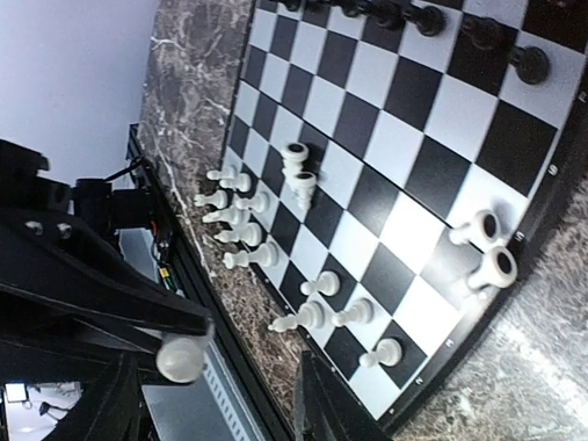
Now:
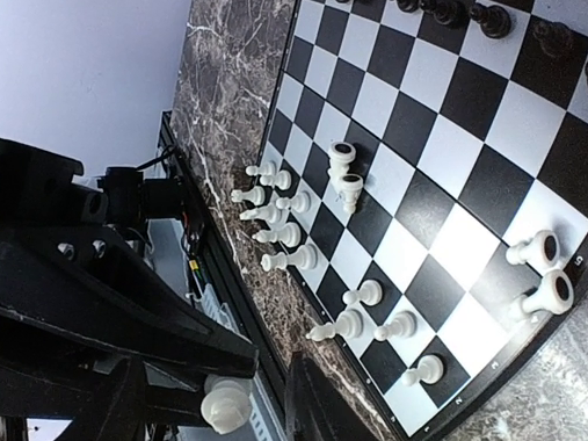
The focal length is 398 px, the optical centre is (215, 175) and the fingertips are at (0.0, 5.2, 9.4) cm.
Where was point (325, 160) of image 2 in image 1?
[279, 160]
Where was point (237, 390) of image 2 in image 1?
[190, 345]
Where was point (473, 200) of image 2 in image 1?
[417, 187]
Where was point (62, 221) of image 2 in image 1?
[30, 206]
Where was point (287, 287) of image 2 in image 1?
[252, 286]
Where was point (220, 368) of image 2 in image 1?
[174, 326]
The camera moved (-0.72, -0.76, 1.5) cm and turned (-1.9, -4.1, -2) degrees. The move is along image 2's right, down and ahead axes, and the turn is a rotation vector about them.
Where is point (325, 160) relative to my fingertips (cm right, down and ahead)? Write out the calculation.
In image 1: (279, 160)
Lens distortion: too large to triangulate
Depth by eye ≈ 27.2 cm
Right of the camera ≈ 7.7 cm
Down from the camera ≈ -1.0 cm
Offset = (right, down, depth) - fingertips = (7.7, -1.0, 27.2) - (0.0, 5.2, 9.4) = (7.7, -6.2, 17.8) cm
Would the fingertips close on that exact spot? no
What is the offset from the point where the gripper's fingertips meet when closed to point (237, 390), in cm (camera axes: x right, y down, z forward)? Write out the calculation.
In image 1: (190, 345)
Lens distortion: too large to triangulate
Depth by eye ≈ 9.3 cm
Right of the camera ≈ 0.6 cm
Down from the camera ≈ 5.6 cm
Offset = (right, down, depth) - fingertips = (0.6, 5.6, 9.3) - (0.0, 5.2, 9.4) = (0.6, 0.4, -0.1) cm
Would the fingertips close on that exact spot? yes
